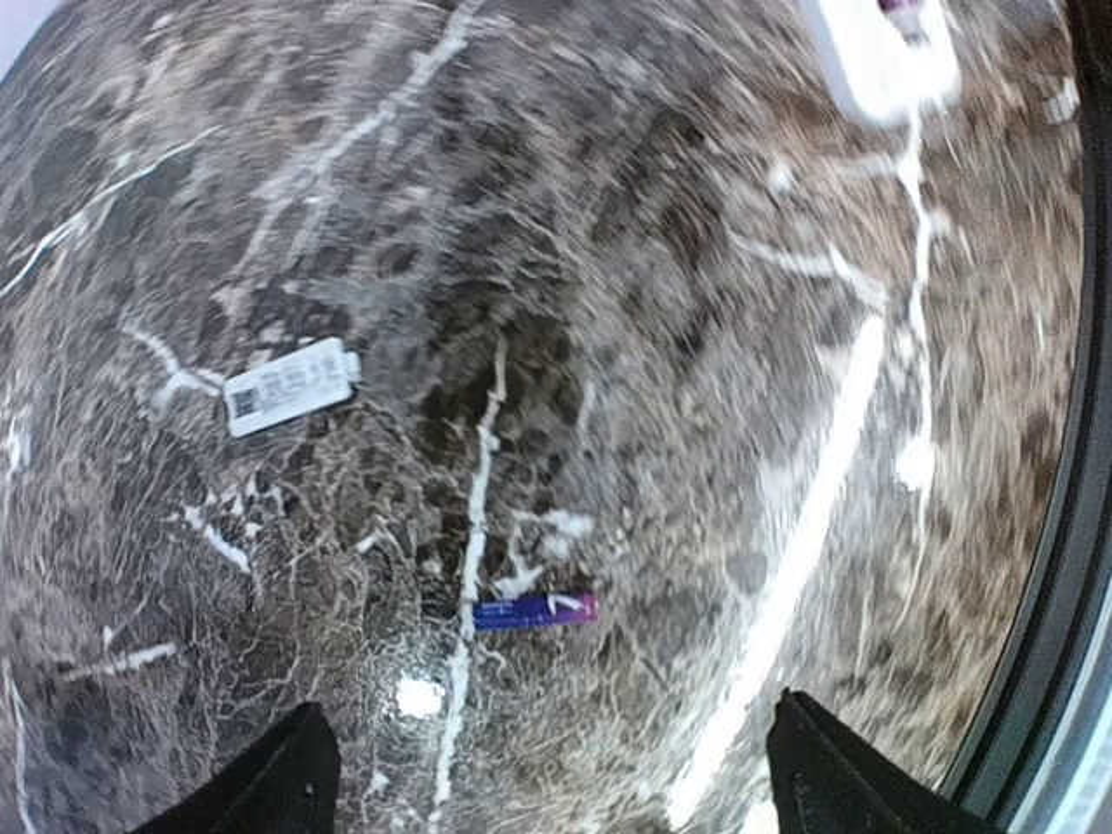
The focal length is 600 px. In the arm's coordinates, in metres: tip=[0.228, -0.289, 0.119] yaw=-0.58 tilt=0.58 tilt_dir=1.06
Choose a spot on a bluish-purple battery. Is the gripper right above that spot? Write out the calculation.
Bluish-purple battery: pixel (558, 608)
Spot straight below the gripper: (568, 623)
Gap right in the image ≈ -0.003 m
Gap up in the image ≈ 0.005 m
Image right, in the arm's axes = (cos(yaw), sin(yaw)) = (cos(-0.58), sin(-0.58)) = (0.836, -0.548)
Image up, in the arm's axes = (-sin(yaw), cos(yaw)) = (0.548, 0.836)
Move = gap right × image right + gap up × image up = -0.003 × (0.836, -0.548) + 0.005 × (0.548, 0.836) = (0.000, 0.006) m
New position = tip + move = (0.228, -0.289) + (0.000, 0.006) = (0.228, -0.283) m
Distance to move = √(0.000² + 0.006²) = 0.006 m
Lined up (within 0.02 m)? 0.006 < 0.02, so yes
